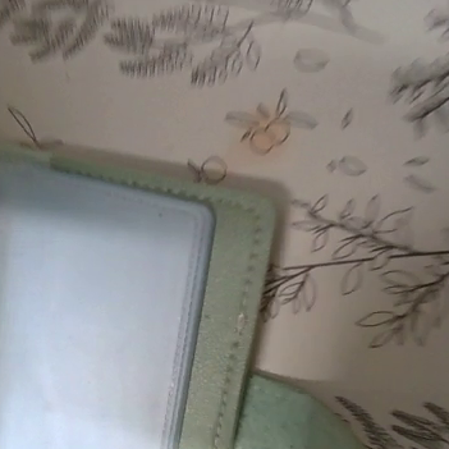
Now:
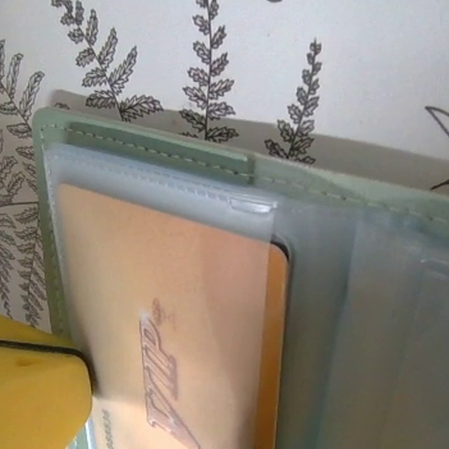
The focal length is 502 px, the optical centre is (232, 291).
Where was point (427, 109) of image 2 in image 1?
[8, 109]
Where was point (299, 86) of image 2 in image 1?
out of view
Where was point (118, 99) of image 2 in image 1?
out of view
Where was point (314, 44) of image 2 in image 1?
out of view
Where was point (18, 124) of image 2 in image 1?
out of view
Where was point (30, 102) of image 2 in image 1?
out of view
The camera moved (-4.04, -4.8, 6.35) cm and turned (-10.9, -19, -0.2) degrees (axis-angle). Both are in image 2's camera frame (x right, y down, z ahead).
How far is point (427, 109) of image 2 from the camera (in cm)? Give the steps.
Same point in image 1: (8, 109)
Lens distortion: small
Corrected for the turn = (8, 109) rotated by (10.9, 19, 0.2) degrees = (178, 13)
Shift in x = 178 − 427 = -249 px
Pixels from centre = 178 − 232 = -54 px
Depth = (focal length × move right − pixels from centre × move ahead) ÷ shift = (502 × (-4.04) − (-54) × 6.35) ÷ (-249) = (-2028.08 − (-342.9)) ÷ (-249) = -1685.18 ÷ (-249) = 6.8 cm
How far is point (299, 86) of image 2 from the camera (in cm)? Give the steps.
Same point in image 1: out of view, so can't triangulate
Depth by eye ≈ 7.5 cm
